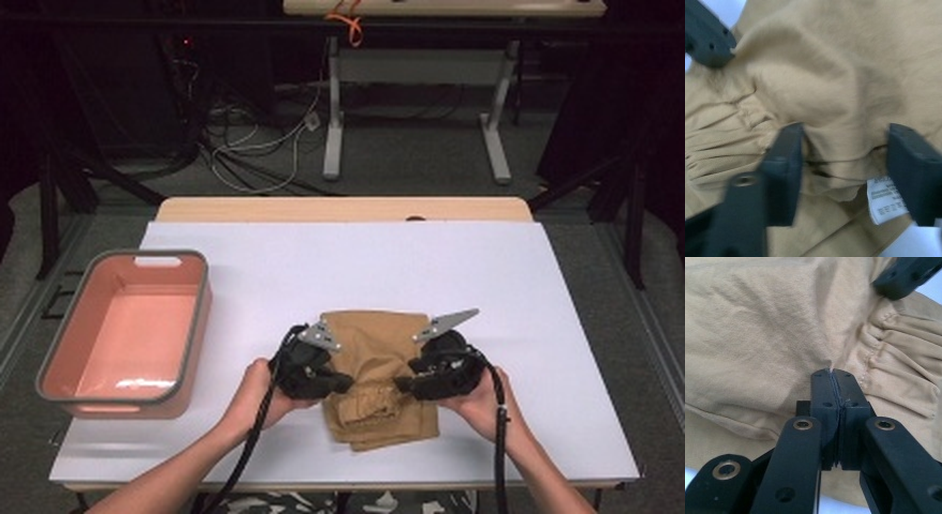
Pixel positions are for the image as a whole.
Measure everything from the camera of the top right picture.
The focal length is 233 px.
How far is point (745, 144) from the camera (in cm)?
13.4
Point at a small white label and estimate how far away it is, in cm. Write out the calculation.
Position in the image: (885, 200)
Endpoints: (874, 179), (891, 218)
Span in the image = √((891 − 874)² + (218 − 179)²) = 43 px
Actual span ≈ 2.0 cm
Distance from the camera = focal length × actual span / span in the image = 233 × 2.0 / 43 = 10.8 cm
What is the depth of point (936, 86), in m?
0.140
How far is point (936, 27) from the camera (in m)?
0.164
